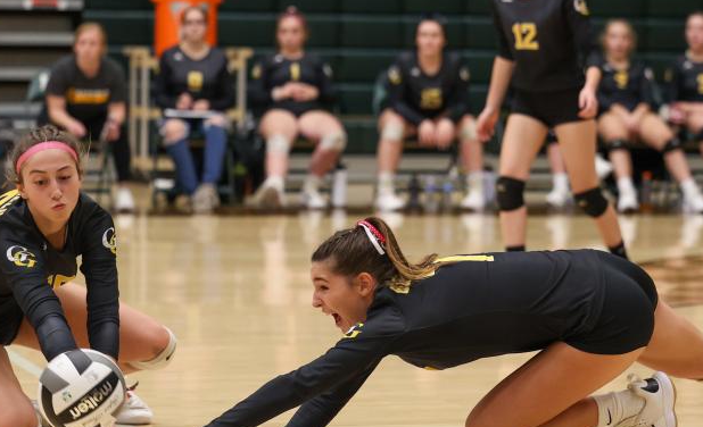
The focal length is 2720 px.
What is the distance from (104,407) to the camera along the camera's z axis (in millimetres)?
6163

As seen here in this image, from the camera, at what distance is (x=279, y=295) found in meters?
12.0

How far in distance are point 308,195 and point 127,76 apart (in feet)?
19.1

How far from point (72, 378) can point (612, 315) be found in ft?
4.09

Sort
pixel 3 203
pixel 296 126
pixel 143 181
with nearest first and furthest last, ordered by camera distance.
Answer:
pixel 3 203 → pixel 296 126 → pixel 143 181

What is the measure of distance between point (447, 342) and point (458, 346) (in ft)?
0.18

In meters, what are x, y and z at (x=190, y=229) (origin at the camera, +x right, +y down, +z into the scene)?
(-1.04, 0.11, 17.65)

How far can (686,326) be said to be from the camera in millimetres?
6600

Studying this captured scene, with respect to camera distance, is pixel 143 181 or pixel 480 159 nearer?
pixel 480 159

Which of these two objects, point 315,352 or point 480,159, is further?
point 480,159

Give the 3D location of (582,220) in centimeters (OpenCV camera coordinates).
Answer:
(164, 5, 1926)

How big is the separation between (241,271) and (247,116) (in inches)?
320

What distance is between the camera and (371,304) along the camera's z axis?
6.06 meters

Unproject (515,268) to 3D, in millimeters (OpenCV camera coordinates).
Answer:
(377, 127, 6238)

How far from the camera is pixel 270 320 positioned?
35.1 ft

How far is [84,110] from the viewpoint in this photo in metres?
19.5

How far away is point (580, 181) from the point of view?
41.1 feet

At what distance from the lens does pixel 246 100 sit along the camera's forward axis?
2274 cm

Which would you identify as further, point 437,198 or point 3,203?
point 437,198

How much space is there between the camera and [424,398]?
8086 mm

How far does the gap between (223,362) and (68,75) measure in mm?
10362

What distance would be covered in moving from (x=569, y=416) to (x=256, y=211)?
13.6 m

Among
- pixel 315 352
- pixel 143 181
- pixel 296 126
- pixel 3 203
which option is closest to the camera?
pixel 3 203
